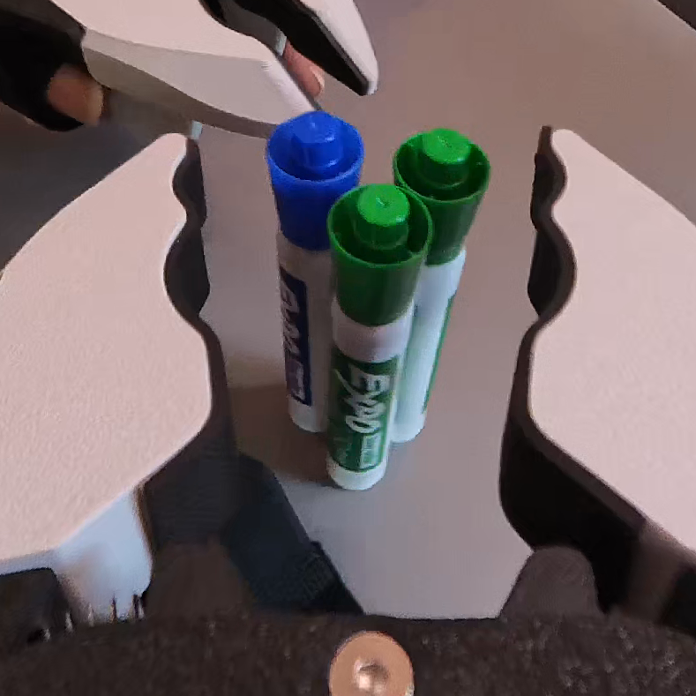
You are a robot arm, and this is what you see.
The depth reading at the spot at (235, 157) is 28 centimetres.
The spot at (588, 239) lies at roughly 10 centimetres from the camera.
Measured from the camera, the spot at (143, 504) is 7 centimetres away.
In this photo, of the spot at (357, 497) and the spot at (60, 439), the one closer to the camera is the spot at (60, 439).
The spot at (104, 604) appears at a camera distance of 7 centimetres.
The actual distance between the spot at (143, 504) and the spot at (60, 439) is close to 1 centimetre.
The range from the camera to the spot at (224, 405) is 8 centimetres.
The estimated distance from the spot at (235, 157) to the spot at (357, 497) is 14 centimetres.
